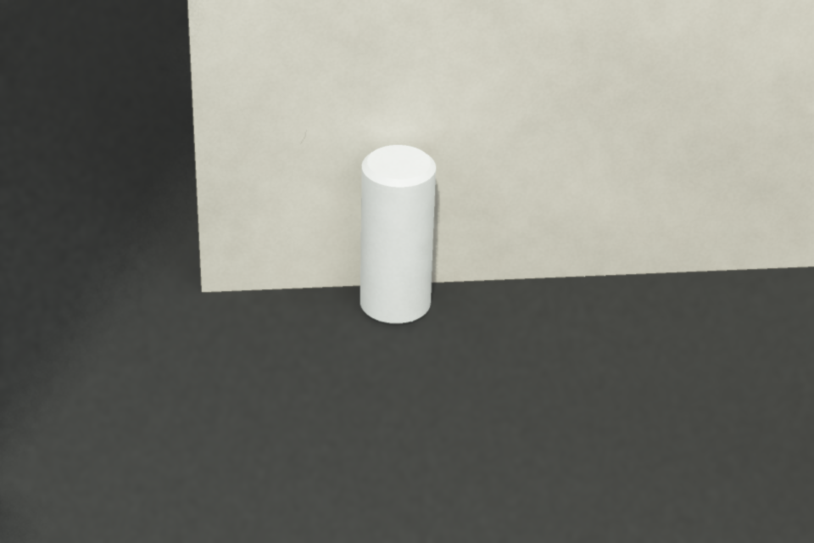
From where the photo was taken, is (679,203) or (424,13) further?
(679,203)

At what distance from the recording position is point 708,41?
47.1cm

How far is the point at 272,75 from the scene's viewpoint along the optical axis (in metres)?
0.464

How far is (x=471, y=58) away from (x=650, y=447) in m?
0.103

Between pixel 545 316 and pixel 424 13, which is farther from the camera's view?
pixel 545 316

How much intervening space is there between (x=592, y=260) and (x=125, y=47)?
17.9 centimetres

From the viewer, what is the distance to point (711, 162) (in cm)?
49.2

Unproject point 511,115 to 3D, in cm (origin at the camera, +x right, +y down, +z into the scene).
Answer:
(2.6, -3.9, 47.8)

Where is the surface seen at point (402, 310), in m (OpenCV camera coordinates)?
(-0.001, 0.010, 0.486)

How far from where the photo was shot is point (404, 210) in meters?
0.469

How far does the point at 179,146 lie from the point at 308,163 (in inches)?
3.43

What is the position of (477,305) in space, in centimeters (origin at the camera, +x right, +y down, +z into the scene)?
(1.8, 0.9, 49.8)

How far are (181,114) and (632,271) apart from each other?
147 mm

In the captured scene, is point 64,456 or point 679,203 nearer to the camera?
point 64,456

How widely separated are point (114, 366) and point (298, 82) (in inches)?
3.27

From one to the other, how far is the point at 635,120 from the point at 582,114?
1.4cm

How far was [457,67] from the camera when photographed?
0.468 metres

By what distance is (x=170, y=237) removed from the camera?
51.9cm

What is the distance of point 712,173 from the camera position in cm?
49.4

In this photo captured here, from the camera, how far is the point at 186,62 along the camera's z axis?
595mm

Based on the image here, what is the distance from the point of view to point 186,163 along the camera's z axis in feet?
1.800
